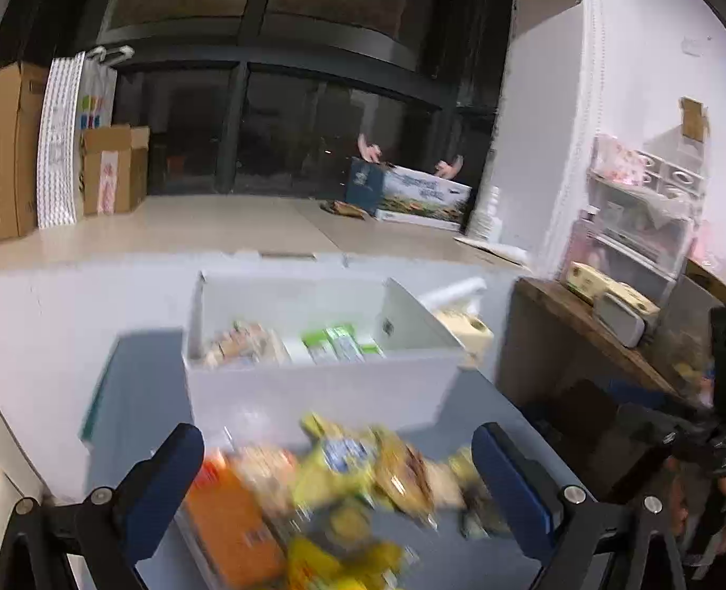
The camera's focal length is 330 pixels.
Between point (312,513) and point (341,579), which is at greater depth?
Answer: point (312,513)
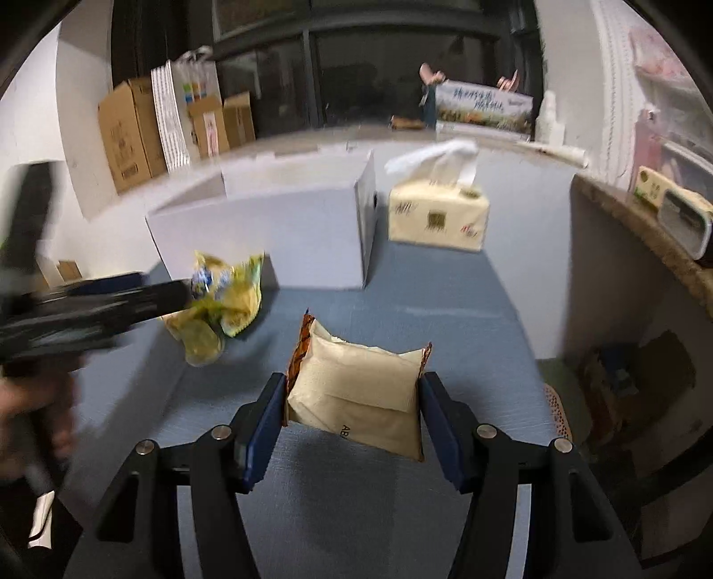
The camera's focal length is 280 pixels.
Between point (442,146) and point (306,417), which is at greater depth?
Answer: point (442,146)
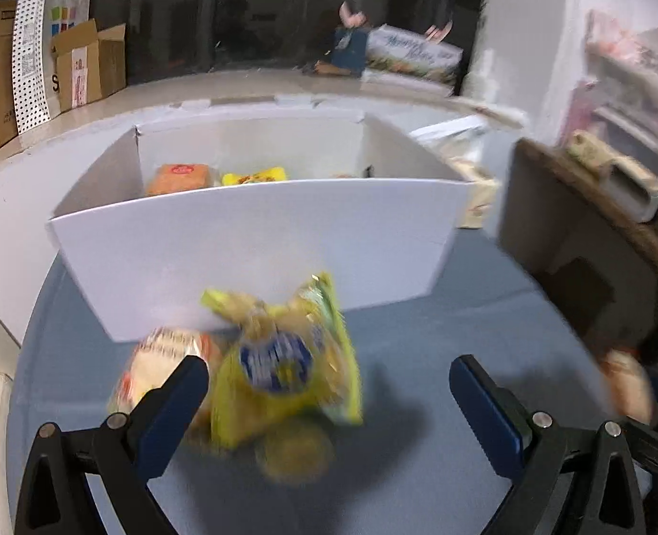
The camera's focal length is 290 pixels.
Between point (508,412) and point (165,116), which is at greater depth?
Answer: point (165,116)
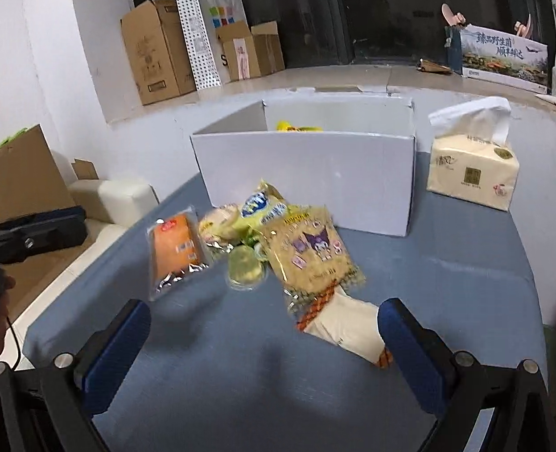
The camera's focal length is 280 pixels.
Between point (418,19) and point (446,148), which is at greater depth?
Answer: point (418,19)
